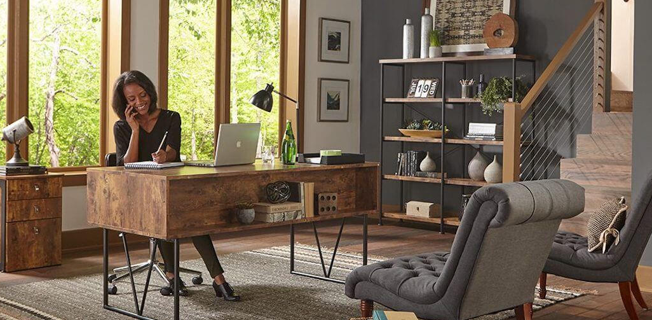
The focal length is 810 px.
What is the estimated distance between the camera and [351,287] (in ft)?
12.9

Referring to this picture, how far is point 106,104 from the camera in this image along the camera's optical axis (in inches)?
280

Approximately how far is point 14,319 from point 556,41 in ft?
17.4

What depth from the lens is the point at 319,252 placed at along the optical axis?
5.71 m

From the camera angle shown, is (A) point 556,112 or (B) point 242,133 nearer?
(B) point 242,133

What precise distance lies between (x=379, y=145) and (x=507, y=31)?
2.12 m

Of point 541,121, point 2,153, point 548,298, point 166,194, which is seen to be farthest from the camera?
point 541,121

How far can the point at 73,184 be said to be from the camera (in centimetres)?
670

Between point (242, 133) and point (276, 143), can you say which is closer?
point (242, 133)

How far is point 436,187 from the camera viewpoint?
8.54 metres

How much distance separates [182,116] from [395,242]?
2323 millimetres

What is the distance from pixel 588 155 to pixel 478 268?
3.72m

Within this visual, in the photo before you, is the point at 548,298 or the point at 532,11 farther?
the point at 532,11

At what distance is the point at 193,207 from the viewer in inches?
175

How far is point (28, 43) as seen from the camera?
6578 millimetres

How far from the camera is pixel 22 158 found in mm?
6105

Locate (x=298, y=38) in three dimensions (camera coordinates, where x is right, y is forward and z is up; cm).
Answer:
(-28, 850, 127)

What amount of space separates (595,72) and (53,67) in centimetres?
463

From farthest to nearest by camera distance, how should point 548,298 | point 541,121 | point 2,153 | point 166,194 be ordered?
1. point 541,121
2. point 2,153
3. point 548,298
4. point 166,194

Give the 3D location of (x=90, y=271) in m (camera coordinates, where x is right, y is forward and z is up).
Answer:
(-1.69, 5.84, -0.80)

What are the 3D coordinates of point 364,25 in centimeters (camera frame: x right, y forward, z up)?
(43, 912, 150)

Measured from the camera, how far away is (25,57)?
6.52m

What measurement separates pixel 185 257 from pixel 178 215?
85.9 inches
